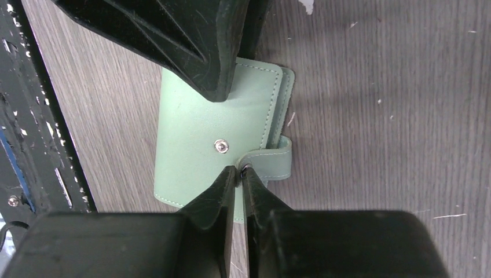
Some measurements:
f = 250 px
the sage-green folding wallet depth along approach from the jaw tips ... 2 cm
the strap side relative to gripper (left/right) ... Right
